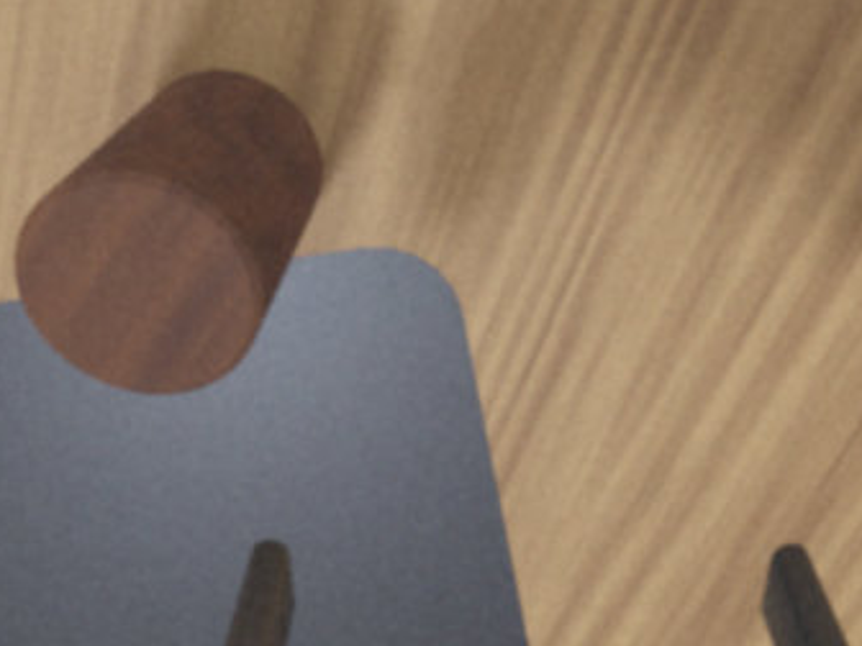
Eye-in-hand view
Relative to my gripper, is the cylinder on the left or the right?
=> left
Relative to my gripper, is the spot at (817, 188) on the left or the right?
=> right
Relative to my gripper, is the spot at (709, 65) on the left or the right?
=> right
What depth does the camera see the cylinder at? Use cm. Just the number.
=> 14.4
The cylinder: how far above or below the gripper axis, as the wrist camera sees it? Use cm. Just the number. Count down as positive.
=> -5.0
